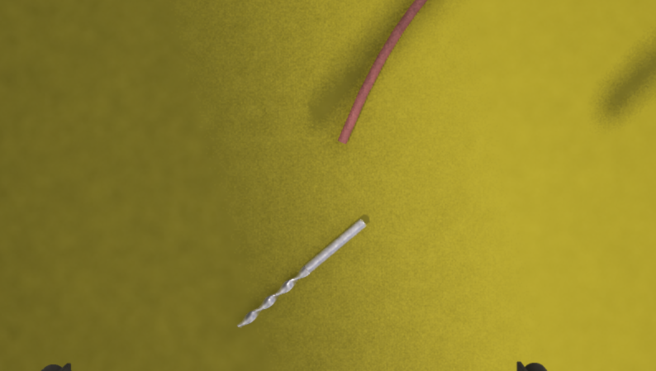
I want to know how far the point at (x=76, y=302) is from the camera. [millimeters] It's about 222 millimeters away.
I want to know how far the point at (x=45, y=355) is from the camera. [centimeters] It's about 22.6 centimeters away.
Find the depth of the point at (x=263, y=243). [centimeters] Depth: 21.8 centimeters.
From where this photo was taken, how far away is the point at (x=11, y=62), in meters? It's about 0.209 meters away.
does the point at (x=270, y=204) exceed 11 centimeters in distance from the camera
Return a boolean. True
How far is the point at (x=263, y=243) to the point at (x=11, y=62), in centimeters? ~11.6 centimeters
